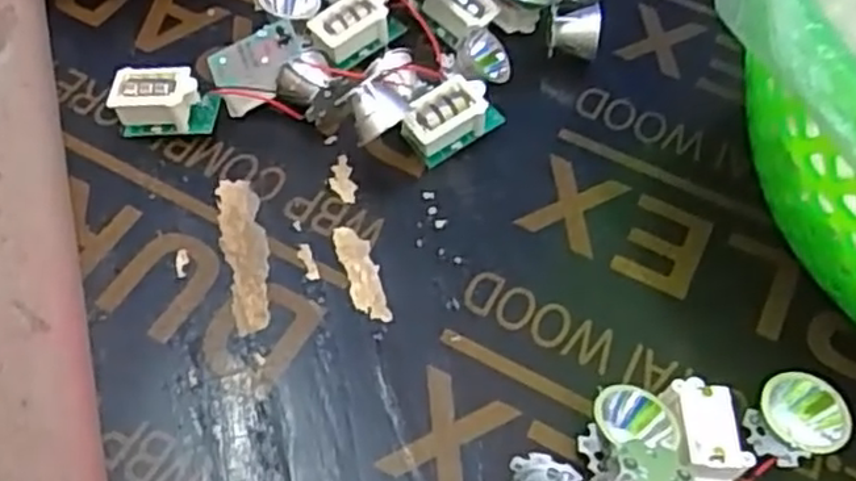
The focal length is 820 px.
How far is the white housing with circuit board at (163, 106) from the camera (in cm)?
28.5
